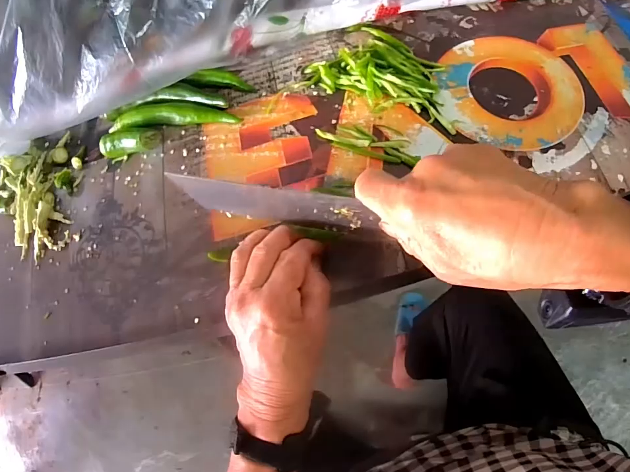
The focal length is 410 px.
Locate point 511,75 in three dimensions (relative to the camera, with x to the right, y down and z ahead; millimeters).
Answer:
(185, -152, 331)

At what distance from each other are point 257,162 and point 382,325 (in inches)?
29.60

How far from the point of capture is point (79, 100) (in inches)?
13.04

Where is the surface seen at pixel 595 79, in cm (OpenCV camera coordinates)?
(27.7, -15.4, 31.0)

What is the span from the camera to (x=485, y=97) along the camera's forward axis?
33.0 cm

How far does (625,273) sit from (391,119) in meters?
0.244

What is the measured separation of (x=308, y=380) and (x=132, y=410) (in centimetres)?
107.8

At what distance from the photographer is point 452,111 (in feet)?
1.090

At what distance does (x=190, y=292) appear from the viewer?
32.9 cm

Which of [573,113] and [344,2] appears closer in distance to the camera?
[573,113]

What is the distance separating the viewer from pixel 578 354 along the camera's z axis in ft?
2.787

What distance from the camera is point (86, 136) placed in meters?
0.433

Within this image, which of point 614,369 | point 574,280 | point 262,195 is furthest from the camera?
point 614,369

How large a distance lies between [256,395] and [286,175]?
0.180 m

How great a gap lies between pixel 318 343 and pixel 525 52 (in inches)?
13.23

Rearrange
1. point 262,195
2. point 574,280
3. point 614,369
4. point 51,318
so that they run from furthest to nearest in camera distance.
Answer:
point 614,369
point 51,318
point 262,195
point 574,280

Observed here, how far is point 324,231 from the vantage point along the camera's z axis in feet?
0.991

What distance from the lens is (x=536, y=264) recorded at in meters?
0.160

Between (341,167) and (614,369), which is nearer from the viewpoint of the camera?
(341,167)

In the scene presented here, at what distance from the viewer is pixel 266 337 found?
0.257 m

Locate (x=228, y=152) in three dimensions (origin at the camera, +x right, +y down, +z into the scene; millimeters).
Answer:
(-81, -76, 366)

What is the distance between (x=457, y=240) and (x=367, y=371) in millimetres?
839

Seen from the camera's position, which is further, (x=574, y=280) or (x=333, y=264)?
(x=333, y=264)
